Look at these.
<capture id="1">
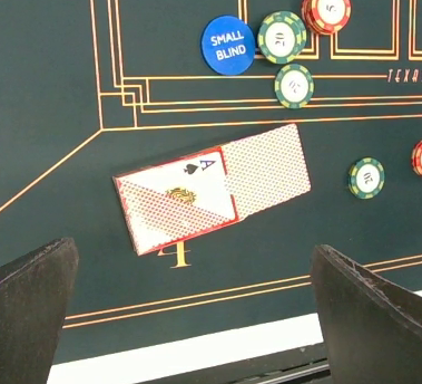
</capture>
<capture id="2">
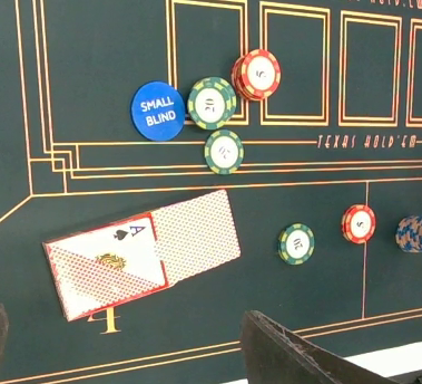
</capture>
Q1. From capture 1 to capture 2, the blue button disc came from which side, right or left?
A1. right

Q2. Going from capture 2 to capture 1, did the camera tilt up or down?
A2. down

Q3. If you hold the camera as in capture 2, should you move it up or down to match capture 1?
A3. down

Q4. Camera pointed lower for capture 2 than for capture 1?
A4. no

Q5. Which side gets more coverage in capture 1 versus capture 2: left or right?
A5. left

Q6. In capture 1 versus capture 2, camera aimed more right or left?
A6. left

